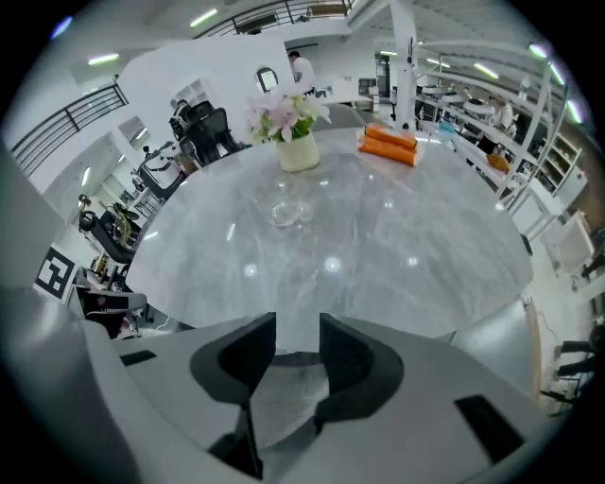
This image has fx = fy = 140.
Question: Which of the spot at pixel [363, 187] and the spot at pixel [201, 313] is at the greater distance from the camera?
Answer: the spot at pixel [363, 187]

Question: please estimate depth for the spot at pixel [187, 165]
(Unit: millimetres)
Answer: 2772 mm

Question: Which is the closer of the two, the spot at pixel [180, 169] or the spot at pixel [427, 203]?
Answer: the spot at pixel [427, 203]

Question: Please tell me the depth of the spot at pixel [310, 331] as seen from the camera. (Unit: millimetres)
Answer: 155 mm

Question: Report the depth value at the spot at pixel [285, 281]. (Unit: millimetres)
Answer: 195 mm

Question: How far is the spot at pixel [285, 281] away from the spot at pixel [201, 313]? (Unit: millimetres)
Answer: 155 mm

